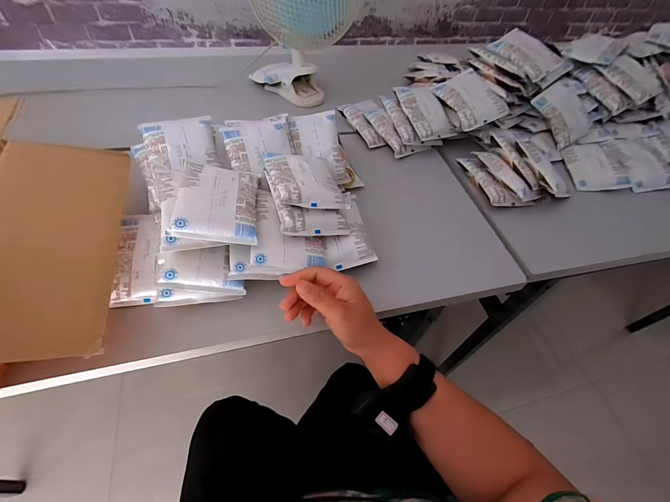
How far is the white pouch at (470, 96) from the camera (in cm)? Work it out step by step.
Opposite edges: (453, 76), (489, 123)
Real size ≈ 11.6 cm
Size in pixels = √((489 - 453)² + (123 - 76)²) = 59 px
Focal length ≈ 320 px
Depth = focal length · real size / size in pixels = 320 · 11.6 / 59 = 62.9 cm
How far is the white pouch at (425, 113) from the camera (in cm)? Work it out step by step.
Opposite edges: (410, 86), (440, 139)
Real size ≈ 12.2 cm
Size in pixels = √((440 - 410)² + (139 - 86)²) = 61 px
Depth = focal length · real size / size in pixels = 320 · 12.2 / 61 = 64.0 cm
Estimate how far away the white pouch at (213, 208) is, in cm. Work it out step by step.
Opposite edges: (172, 208), (255, 207)
Real size ≈ 10.5 cm
Size in pixels = √((255 - 172)² + (208 - 207)²) = 83 px
Depth = focal length · real size / size in pixels = 320 · 10.5 / 83 = 40.5 cm
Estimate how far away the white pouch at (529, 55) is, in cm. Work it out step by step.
Opposite edges: (487, 46), (563, 62)
Real size ≈ 16.5 cm
Size in pixels = √((563 - 487)² + (62 - 46)²) = 78 px
Depth = focal length · real size / size in pixels = 320 · 16.5 / 78 = 67.7 cm
